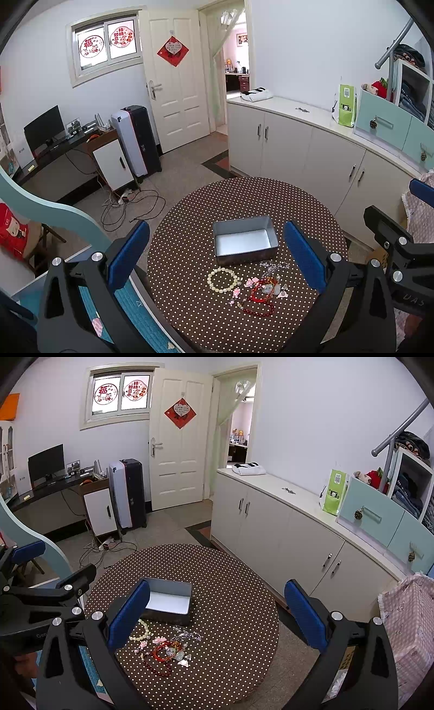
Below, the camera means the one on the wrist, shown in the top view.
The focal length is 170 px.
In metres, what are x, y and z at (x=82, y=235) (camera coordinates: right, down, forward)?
(-0.593, 0.263, 0.522)

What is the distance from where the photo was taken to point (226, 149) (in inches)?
85.80

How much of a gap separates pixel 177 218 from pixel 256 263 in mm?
261

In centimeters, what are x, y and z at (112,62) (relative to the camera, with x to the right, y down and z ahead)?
(-123.2, -133.6, 132.4)

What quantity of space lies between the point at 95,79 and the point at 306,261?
217.1cm

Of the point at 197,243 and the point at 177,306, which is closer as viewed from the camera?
the point at 177,306

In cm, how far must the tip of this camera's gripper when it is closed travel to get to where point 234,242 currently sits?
31.0

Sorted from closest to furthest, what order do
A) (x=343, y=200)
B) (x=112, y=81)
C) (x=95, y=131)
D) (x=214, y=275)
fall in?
(x=214, y=275) < (x=343, y=200) < (x=95, y=131) < (x=112, y=81)

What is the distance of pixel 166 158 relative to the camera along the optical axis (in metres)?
2.117

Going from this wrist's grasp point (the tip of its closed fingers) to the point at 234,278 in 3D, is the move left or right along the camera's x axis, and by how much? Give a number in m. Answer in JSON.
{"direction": "right", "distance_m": 0.041}

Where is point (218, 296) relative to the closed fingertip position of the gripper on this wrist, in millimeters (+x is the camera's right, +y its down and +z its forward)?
(3, 232, 165)

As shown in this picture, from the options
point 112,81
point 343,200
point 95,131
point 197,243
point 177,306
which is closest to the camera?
point 177,306

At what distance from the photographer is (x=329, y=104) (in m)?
1.061

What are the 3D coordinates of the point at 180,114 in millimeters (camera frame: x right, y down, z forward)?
(-502, -828, 2112)

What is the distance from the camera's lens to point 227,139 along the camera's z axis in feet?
7.892

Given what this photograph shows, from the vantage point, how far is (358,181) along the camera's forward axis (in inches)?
29.56

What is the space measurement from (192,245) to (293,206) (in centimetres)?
33.0

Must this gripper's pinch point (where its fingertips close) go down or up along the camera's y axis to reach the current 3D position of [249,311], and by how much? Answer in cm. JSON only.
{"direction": "down", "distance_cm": 25.1}

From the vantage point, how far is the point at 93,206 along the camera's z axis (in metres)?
1.464

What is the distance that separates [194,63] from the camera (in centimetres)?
184.4

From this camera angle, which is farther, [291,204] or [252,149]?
[252,149]

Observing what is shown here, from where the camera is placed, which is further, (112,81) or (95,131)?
(112,81)

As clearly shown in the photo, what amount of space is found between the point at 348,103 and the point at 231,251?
113.3 cm

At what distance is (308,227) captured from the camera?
41.5cm

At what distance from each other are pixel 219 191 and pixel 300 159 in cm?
76.2

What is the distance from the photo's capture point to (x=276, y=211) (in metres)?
0.475

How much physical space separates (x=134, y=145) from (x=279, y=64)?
63.63 inches
